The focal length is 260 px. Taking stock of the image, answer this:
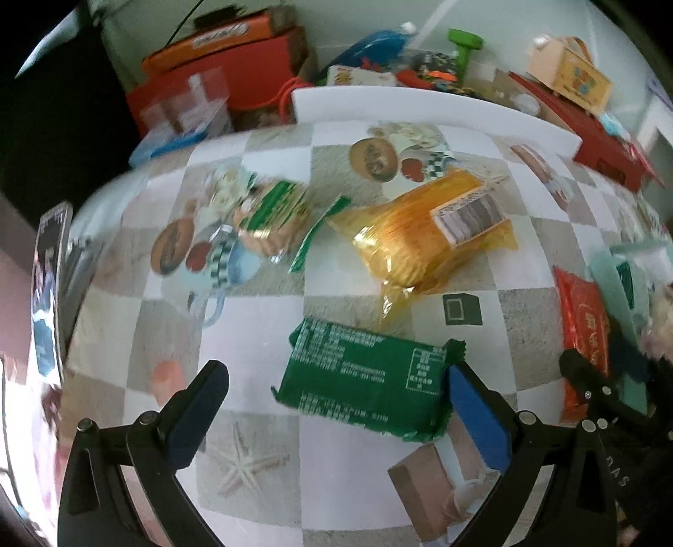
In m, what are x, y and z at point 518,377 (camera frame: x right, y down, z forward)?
(0.109, 0.052, 0.119)

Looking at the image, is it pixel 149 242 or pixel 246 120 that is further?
pixel 246 120

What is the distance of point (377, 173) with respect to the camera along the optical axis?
0.183 m

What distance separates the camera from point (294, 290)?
15.0cm

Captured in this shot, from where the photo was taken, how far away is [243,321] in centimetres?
14.3

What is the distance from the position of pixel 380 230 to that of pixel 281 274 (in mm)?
66

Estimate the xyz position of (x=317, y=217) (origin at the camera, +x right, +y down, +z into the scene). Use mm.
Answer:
(-12, -48, 165)

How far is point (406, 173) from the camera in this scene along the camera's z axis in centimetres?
18.3

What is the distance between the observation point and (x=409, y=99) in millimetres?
214

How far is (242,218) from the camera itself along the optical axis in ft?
0.491

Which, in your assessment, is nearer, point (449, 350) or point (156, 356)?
point (449, 350)

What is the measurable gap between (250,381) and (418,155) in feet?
0.686

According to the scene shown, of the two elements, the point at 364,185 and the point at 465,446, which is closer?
the point at 465,446

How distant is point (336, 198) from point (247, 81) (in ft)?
0.952

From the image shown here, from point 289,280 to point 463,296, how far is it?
10.6 cm

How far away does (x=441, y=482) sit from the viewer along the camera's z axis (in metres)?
0.099

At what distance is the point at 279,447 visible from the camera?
4.40 inches

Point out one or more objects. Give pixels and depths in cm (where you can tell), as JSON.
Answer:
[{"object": "yellow packet", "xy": [425, 235], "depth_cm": 11.8}, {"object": "round biscuit pack", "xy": [269, 219], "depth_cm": 14.7}, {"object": "phone", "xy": [48, 286]}, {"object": "green packet", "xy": [366, 383], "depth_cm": 10.3}]
